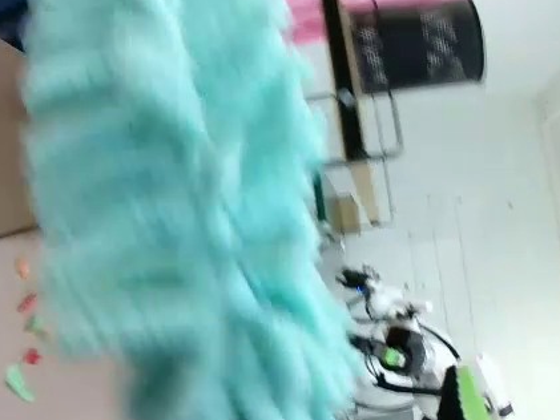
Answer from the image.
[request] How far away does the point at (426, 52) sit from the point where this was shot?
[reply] Close to 330mm.
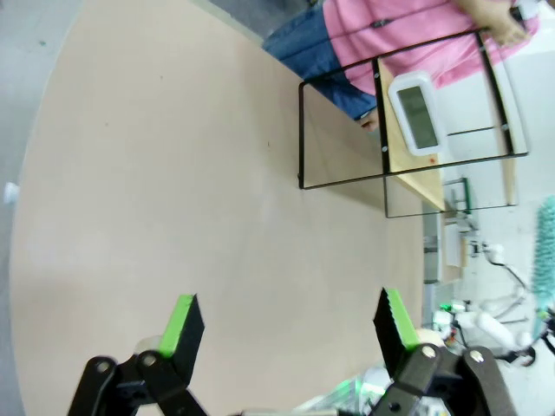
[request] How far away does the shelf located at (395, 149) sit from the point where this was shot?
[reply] Close to 422mm.
